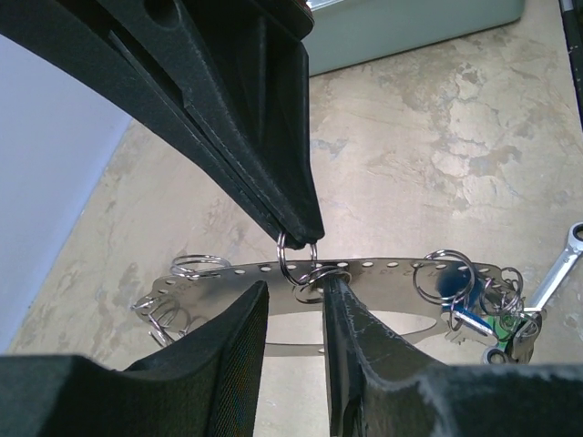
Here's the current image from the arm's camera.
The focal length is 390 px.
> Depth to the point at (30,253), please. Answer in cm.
roughly 64.5 cm
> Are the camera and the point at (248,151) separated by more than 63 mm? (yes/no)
yes
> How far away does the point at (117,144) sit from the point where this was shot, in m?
roughly 0.749 m
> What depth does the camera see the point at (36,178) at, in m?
roughly 0.659 m
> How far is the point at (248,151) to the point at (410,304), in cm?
roughly 9.4 cm
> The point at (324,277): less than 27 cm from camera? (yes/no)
yes
